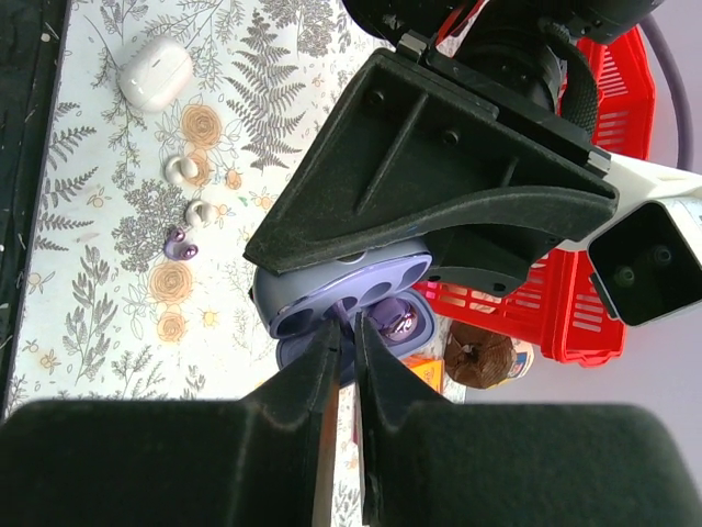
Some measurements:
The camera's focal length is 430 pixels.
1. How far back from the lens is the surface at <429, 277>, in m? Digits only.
0.192
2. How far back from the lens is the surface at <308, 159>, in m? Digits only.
0.141
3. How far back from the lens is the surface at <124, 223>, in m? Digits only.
0.358
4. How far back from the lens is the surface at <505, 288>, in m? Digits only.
0.200
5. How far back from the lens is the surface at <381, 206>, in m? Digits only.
0.141
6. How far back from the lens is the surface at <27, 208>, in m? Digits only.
0.310
